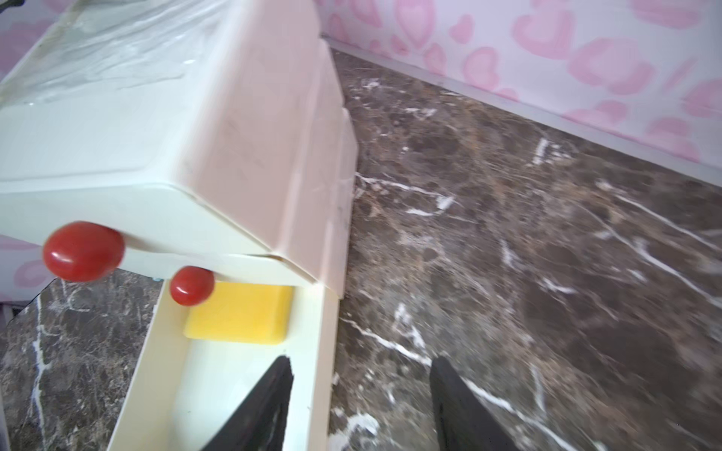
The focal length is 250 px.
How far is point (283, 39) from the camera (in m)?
0.168
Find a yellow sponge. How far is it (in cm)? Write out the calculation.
Location: (244, 312)
Edges: (190, 309), (288, 316)
Apparent size = sqrt((288 - 190)^2 + (316 - 309)^2) = 98 px
True size: about 11.5 cm
Distance = focal length * true size / apparent size = 250 * 11.5 / 98 = 29.3 cm
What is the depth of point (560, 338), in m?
0.230
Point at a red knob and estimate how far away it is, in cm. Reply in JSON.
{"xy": [84, 249], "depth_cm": 13.1}
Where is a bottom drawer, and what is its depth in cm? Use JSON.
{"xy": [194, 378], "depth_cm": 29.1}
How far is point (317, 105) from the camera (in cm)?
21.3
